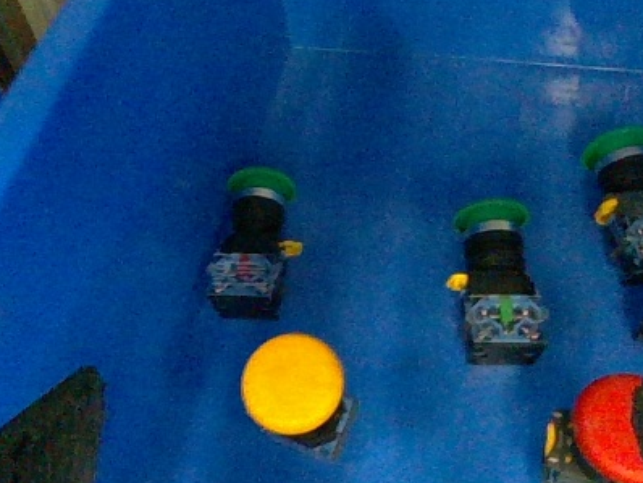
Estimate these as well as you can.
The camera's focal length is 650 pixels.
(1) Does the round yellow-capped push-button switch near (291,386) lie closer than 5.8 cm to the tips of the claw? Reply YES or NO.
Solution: NO
